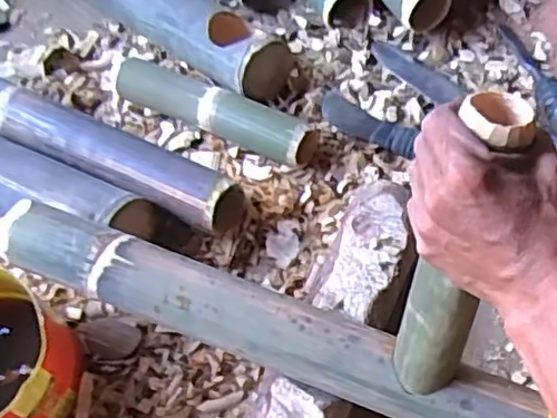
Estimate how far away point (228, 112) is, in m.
0.681
